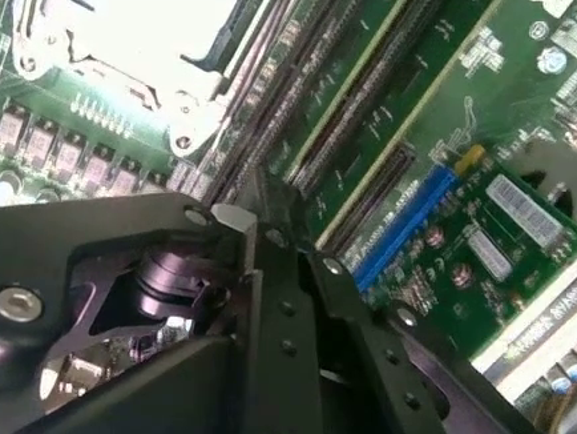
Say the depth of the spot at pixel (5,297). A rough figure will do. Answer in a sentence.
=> Relative to the camera, the spot at pixel (5,297) sits at a depth of 0.07 metres.
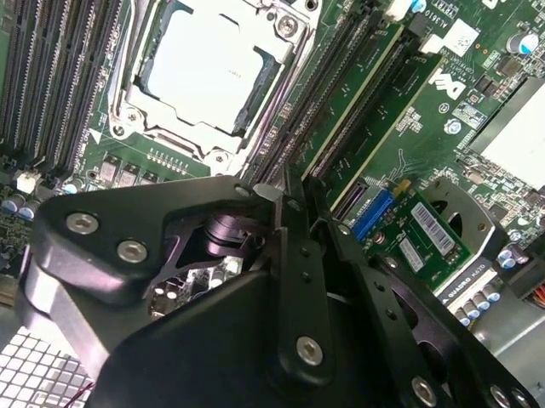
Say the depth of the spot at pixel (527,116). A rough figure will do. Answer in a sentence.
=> Relative to the camera, the spot at pixel (527,116) sits at a depth of 0.16 metres.
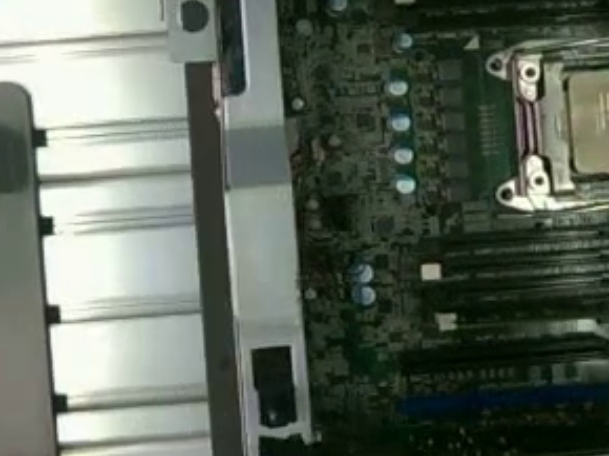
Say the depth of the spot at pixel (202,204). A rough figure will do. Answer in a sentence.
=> Relative to the camera, the spot at pixel (202,204) sits at a depth of 0.35 metres.
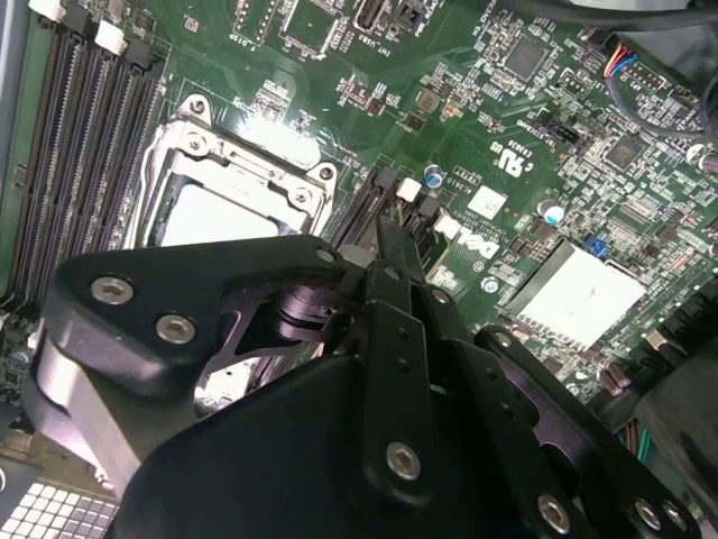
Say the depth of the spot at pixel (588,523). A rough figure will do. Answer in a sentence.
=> Relative to the camera, the spot at pixel (588,523) sits at a depth of 0.07 metres.
